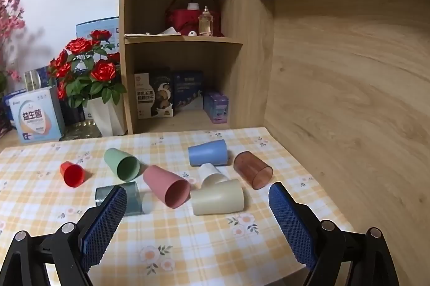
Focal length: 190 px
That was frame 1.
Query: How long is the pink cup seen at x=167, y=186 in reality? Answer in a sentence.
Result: A ruler laid along the pink cup seen at x=167, y=186 would read about 12.6 centimeters.
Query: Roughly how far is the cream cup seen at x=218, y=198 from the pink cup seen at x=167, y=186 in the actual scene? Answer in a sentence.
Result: The real-world distance between the cream cup seen at x=218, y=198 and the pink cup seen at x=167, y=186 is approximately 10.6 centimeters.
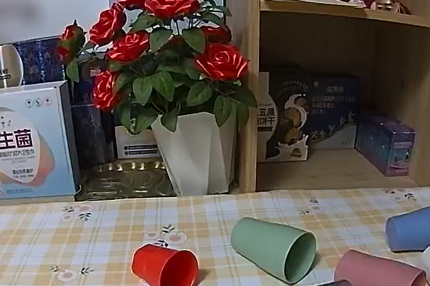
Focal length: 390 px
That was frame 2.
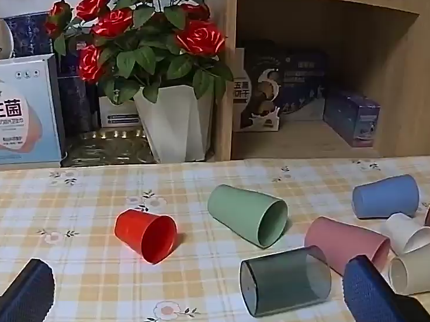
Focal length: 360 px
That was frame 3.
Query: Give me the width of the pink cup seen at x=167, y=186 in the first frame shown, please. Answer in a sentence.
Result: The pink cup seen at x=167, y=186 in the first frame shown measures 6.5 centimeters across.
